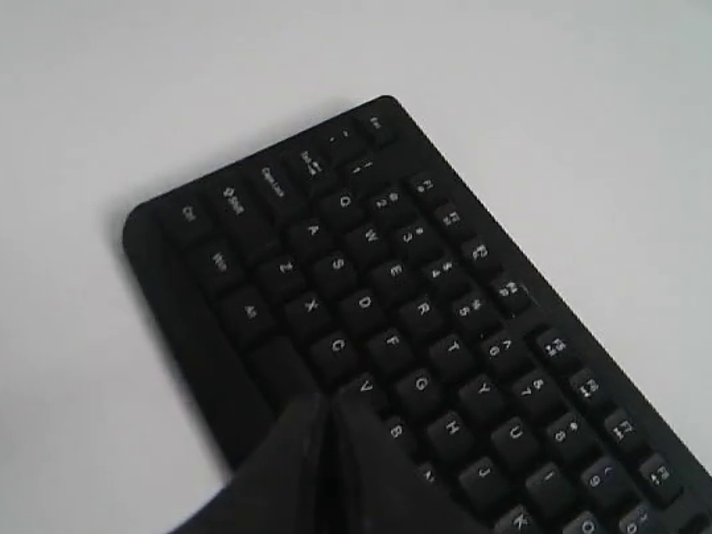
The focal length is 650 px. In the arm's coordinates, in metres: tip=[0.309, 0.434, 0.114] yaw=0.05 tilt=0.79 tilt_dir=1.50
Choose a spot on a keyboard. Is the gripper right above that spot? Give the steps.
Keyboard: pixel (333, 265)
Spot straight below the gripper: (272, 528)
Offset right in the picture ~ 0.020 m
Offset up in the picture ~ 0.097 m
Picture right, in the arm's axes = (cos(yaw), sin(yaw)) = (cos(0.05), sin(0.05)) = (0.999, 0.050)
Picture up, in the arm's axes = (-sin(yaw), cos(yaw)) = (-0.050, 0.999)
Move = offset right * picture right + offset up * picture up = 0.020 * (0.999, 0.050) + 0.097 * (-0.050, 0.999) = (0.015, 0.098) m
Target = tip + move = (0.309, 0.434) + (0.015, 0.098) = (0.324, 0.532) m
Length of the move = sqrt(0.015**2 + 0.098**2) = 0.099 m
Lined up (within 0.02 m)? 0.099 >= 0.02, so no
